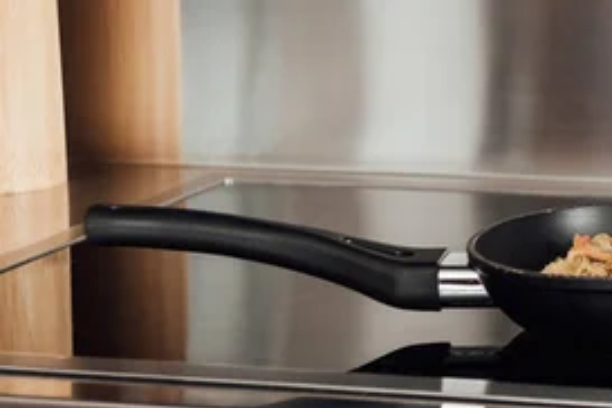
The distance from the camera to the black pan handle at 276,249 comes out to 178 cm.
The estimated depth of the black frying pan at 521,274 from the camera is 170 cm.
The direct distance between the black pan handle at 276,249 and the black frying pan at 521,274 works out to 15 cm.
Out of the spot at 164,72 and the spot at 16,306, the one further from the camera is the spot at 164,72.
